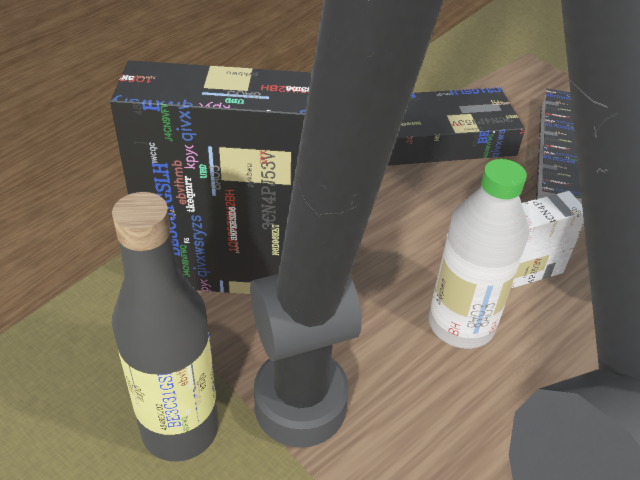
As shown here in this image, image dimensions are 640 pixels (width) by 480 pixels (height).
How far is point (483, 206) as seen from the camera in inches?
21.20

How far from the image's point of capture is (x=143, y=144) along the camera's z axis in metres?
0.545

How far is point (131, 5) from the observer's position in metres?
2.519

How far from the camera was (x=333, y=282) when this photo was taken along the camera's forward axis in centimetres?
41.8

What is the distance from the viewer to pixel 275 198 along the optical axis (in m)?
0.577

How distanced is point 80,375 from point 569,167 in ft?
1.725

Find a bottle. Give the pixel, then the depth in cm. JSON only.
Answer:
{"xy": [480, 258], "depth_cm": 55.2}

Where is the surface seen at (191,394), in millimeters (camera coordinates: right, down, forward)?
(-87, 105, 493)

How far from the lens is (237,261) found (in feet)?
2.074

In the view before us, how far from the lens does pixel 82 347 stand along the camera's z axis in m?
0.615

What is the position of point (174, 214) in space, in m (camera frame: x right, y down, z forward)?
(-0.119, -0.021, 0.596)

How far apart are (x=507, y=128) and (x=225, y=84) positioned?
374 mm

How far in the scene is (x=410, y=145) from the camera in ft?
2.572

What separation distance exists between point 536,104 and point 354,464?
21.18 inches

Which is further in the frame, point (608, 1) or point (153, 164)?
point (153, 164)

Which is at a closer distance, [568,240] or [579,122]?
[579,122]

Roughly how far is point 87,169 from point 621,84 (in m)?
1.912
